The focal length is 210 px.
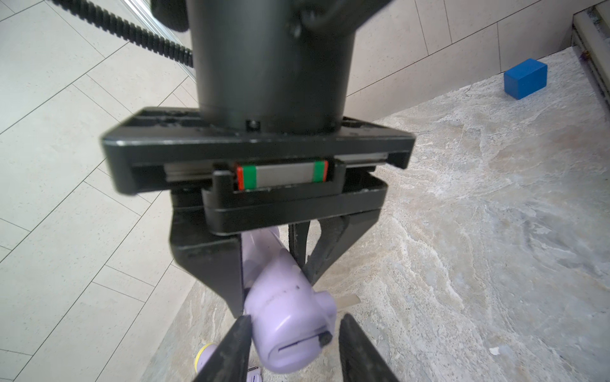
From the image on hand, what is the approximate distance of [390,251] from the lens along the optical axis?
0.28m

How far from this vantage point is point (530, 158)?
0.24 m

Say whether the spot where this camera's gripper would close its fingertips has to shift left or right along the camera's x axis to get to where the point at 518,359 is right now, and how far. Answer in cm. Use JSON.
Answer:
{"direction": "right", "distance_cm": 17.5}

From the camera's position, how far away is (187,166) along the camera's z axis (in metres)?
0.06

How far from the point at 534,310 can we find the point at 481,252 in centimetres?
5.7

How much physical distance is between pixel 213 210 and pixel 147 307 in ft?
2.02

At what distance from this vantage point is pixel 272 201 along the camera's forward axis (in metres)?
0.07

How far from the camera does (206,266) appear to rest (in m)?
0.08

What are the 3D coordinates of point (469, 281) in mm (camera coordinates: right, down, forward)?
(174, 76, 214)

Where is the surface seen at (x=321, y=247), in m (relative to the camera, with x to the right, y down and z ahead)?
(0.013, 0.023, 0.110)

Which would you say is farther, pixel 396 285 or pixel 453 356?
pixel 396 285

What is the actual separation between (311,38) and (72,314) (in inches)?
25.60

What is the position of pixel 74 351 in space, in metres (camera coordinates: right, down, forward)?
(-0.452, 0.287, 0.432)

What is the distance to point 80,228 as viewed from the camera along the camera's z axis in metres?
0.45

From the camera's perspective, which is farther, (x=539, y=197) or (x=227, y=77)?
(x=539, y=197)

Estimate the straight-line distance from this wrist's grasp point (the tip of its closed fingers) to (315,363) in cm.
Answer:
21.5

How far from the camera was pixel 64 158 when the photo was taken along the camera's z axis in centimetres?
44.3

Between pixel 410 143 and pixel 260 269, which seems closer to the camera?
pixel 410 143

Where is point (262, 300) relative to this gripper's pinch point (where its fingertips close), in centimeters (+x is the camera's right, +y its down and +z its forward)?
(-1.6, -0.6, 0.7)

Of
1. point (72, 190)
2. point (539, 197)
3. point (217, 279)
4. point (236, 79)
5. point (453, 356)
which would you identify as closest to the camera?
point (236, 79)

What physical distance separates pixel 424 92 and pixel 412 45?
3.73 inches

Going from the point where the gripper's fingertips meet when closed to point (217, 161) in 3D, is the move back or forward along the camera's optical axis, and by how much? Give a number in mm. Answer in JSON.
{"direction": "back", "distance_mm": 32}

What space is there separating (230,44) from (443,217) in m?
0.29

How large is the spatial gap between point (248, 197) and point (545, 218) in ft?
0.96

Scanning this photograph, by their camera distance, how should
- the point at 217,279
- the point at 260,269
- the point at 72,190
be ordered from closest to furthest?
the point at 217,279
the point at 260,269
the point at 72,190

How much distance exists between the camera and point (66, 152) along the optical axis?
445mm

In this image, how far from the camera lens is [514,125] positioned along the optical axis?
0.28 metres
